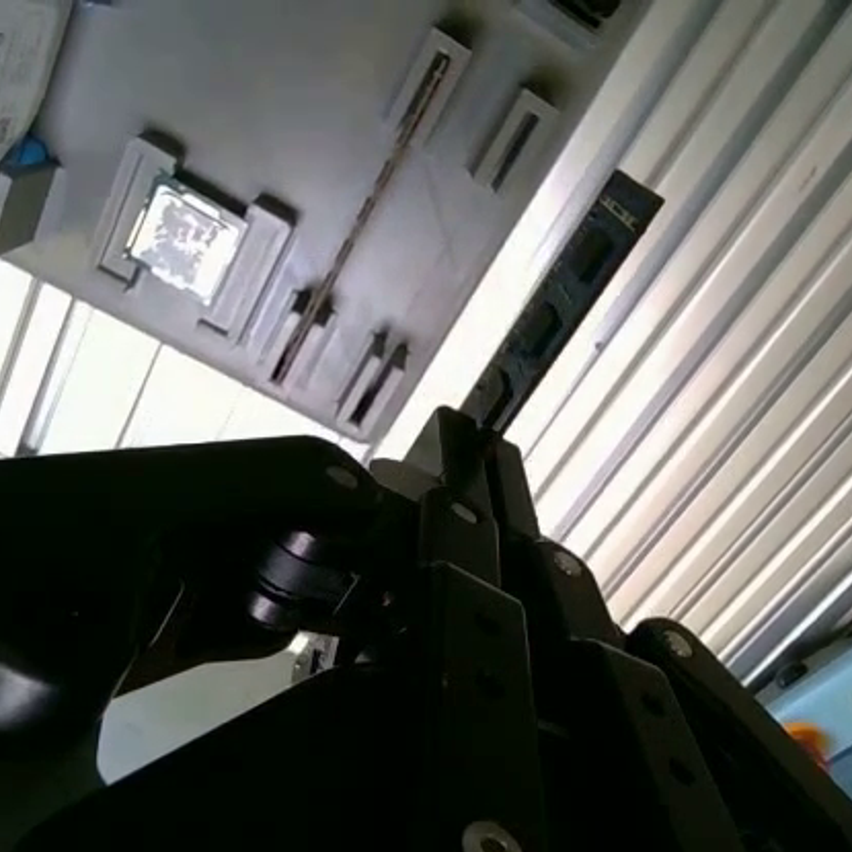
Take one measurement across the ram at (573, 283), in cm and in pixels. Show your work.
Real span ≈ 4.9 cm
Edges: (482, 421), (639, 185)
Apparent span = sqrt((639 - 482)^2 + (421 - 185)^2) = 283 px
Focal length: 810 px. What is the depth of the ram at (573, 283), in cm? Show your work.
Distance from the camera = focal length * real span / apparent span = 810 * 4.9 / 283 = 14.0 cm
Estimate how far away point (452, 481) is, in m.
0.13
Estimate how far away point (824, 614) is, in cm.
41.3
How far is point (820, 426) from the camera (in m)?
0.36
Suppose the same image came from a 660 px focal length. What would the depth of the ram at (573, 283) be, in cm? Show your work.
Distance from the camera = focal length * real span / apparent span = 660 * 4.9 / 283 = 11.4 cm
